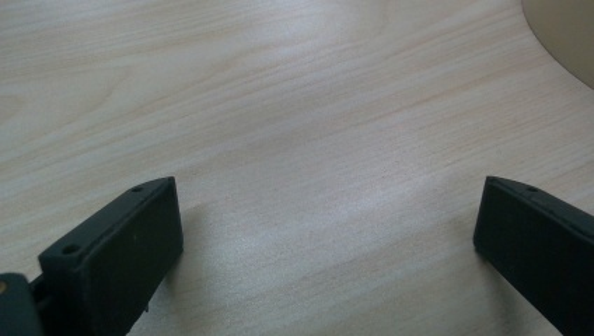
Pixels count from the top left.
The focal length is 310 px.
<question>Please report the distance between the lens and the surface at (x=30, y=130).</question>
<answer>The camera is 14.5 cm from the surface at (x=30, y=130).</answer>
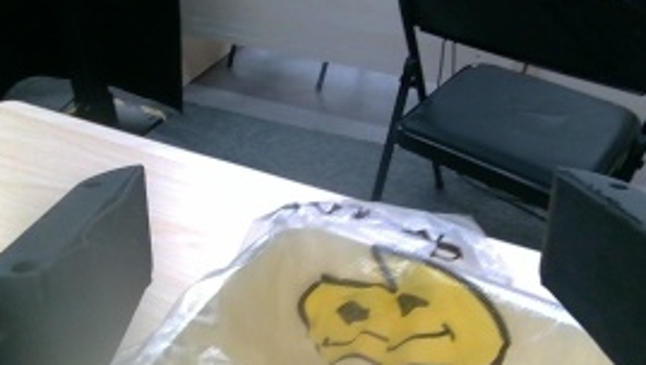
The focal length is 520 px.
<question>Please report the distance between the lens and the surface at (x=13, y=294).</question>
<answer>The camera is 6.1 cm from the surface at (x=13, y=294).</answer>
